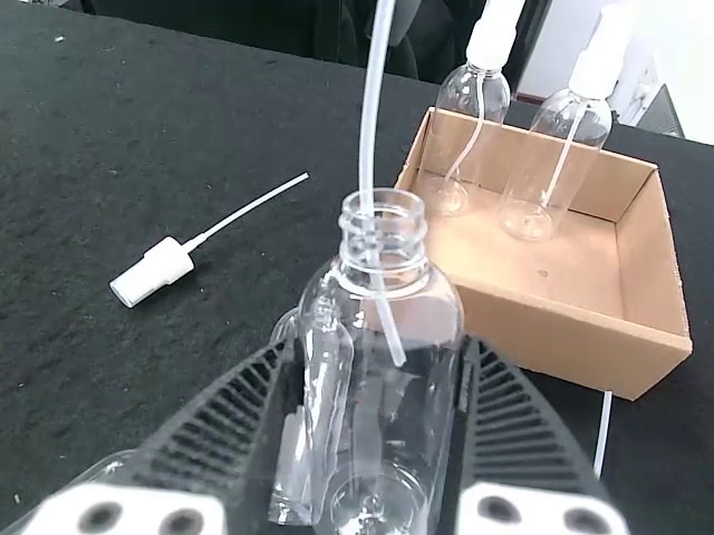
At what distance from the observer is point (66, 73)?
1.322ft

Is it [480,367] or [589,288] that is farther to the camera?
[589,288]

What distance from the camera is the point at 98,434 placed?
226mm

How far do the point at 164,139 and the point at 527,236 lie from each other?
254 millimetres

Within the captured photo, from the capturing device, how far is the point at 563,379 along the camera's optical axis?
265 mm

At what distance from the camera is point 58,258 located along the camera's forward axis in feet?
0.924

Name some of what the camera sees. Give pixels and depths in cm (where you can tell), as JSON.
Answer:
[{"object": "clear bottle", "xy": [385, 301]}, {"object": "cardboard box", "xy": [579, 290], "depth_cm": 29.7}]

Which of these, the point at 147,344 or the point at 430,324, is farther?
the point at 147,344

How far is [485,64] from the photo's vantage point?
0.303m

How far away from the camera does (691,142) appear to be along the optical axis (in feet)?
1.335

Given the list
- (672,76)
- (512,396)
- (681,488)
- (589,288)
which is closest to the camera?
(512,396)

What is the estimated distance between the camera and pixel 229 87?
1.329 feet

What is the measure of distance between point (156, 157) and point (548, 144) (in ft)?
0.828

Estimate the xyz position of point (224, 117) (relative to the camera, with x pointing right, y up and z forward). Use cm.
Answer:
(-9.4, 10.7, 37.9)

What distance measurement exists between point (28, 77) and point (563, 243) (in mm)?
414

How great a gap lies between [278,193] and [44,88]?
8.38 inches

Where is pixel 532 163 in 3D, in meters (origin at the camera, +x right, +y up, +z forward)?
(0.113, 0.061, 0.318)

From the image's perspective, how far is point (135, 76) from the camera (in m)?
0.406
